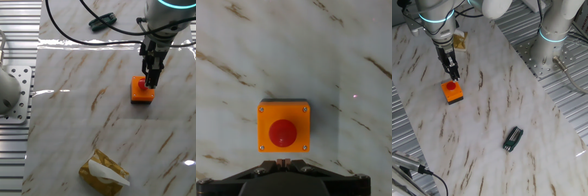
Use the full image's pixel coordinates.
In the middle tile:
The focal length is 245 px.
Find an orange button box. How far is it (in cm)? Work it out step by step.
Position in the image: (283, 126)
Edges: (257, 125), (309, 125)
Size in the image = 309 - 257 = 52 px
Real size: about 7.7 cm
Distance = focal length * real size / size in the image = 245 * 7.7 / 52 = 36.3 cm
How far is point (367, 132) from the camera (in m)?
0.430
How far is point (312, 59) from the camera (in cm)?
41.2
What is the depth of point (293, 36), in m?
0.406
